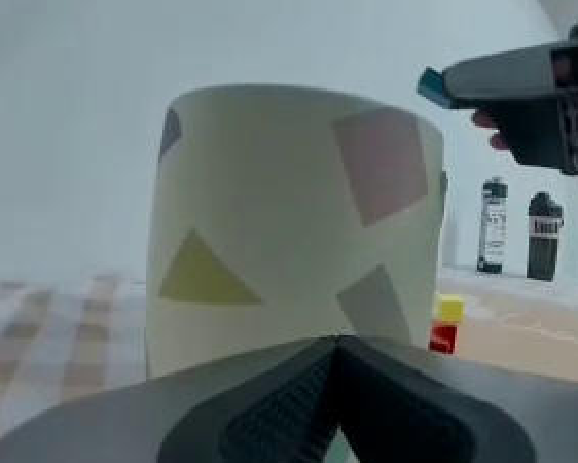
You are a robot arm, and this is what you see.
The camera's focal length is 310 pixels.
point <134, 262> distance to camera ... 44.1 centimeters
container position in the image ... <293, 229>
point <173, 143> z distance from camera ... 13.8 centimeters
